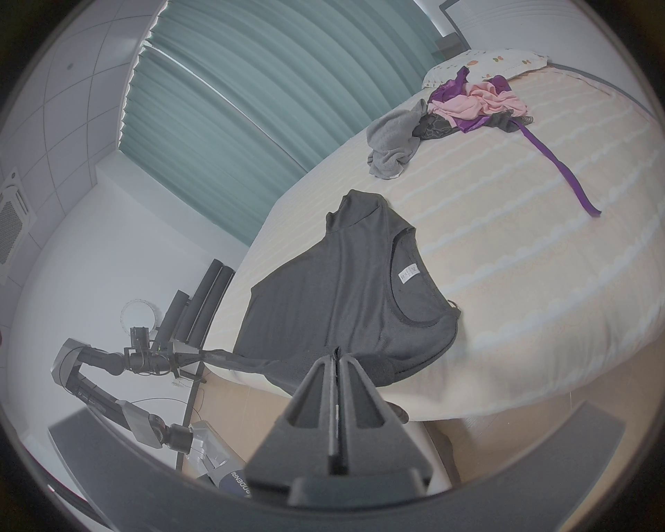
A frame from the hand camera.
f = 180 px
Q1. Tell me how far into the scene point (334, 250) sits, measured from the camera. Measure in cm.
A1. 42.1 cm

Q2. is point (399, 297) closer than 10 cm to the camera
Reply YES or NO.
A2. NO

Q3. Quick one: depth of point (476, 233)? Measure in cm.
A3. 20.7 cm

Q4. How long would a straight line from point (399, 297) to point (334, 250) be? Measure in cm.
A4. 21.2 cm

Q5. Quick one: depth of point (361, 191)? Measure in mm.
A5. 480 mm

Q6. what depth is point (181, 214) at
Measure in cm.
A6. 195.4 cm

